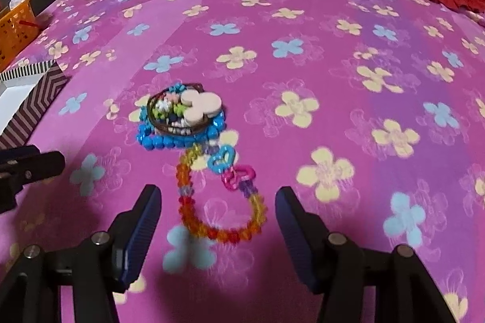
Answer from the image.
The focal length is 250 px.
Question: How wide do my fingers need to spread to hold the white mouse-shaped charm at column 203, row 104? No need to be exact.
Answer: 0.03 m.

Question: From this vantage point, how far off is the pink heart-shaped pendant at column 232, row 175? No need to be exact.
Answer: 0.17 m.

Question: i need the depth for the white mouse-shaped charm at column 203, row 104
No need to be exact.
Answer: 0.19 m.

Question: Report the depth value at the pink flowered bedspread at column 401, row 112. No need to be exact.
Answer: 0.17 m.

